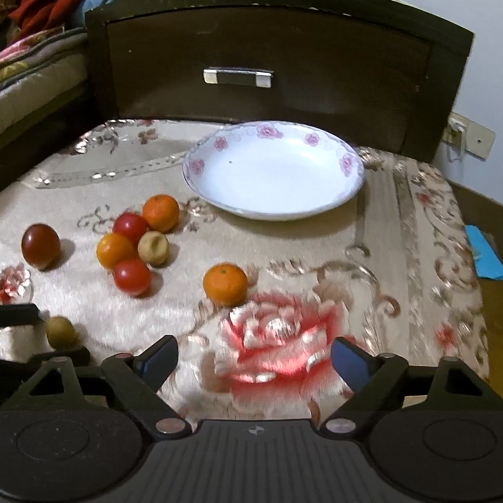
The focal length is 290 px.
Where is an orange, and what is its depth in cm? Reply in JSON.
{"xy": [225, 283], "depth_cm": 19.7}
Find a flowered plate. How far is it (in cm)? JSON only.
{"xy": [255, 170], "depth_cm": 30.8}
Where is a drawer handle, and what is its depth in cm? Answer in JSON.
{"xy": [214, 76], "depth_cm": 31.1}
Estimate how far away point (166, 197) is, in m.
0.248
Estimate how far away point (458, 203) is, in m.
0.696
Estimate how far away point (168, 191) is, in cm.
29.6
